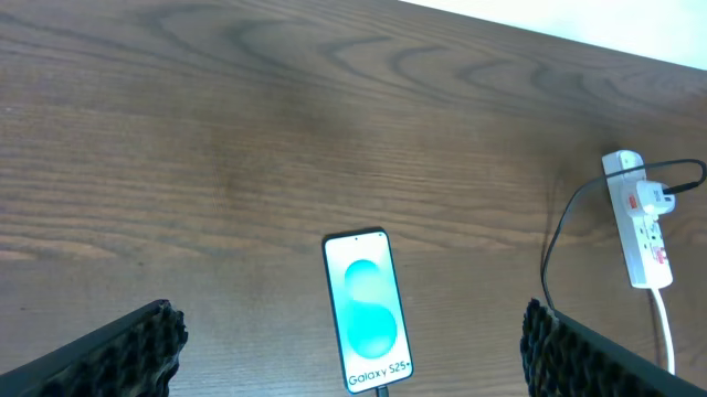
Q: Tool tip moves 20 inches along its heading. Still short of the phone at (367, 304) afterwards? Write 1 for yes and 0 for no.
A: 0
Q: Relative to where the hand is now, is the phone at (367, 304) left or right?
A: right
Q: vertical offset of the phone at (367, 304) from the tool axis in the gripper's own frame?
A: down: 7.6 inches
